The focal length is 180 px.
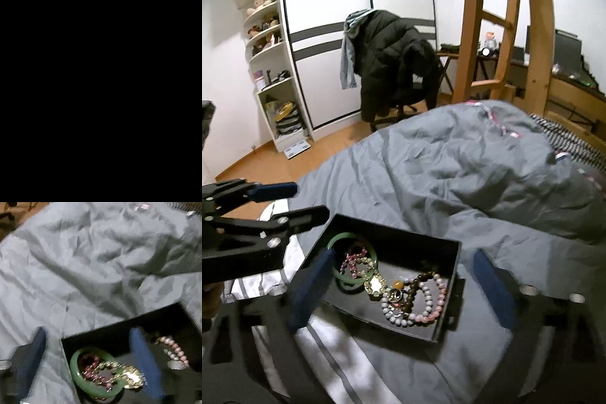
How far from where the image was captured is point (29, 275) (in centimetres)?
28.7

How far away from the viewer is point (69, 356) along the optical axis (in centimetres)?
20.5

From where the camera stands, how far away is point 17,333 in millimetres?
233

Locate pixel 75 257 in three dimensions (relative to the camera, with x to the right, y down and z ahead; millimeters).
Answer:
(-42, -75, 290)

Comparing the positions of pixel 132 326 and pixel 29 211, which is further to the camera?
pixel 29 211

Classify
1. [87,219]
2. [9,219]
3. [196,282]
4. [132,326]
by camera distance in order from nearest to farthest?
[132,326] → [196,282] → [87,219] → [9,219]

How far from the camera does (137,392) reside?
219 mm

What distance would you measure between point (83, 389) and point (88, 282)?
15.8cm

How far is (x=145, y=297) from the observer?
0.982ft

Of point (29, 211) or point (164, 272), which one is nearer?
point (164, 272)

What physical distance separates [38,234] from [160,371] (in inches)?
12.37

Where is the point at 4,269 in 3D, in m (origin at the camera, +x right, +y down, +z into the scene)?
(-0.175, -0.059, 0.285)

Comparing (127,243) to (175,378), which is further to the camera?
(127,243)

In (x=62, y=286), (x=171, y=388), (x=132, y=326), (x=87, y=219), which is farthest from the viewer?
(x=87, y=219)

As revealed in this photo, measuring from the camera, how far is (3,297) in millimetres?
257

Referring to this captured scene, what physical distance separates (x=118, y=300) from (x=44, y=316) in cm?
11.5

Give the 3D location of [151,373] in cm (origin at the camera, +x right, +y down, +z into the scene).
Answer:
(2.5, 3.6, 8.3)

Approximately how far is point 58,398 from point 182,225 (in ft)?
1.187

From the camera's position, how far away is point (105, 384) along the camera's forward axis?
8.55 inches

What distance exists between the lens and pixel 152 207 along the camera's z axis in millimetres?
336

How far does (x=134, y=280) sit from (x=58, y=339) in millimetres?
153

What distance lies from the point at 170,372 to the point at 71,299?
0.744ft

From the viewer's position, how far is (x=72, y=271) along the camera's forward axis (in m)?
0.278
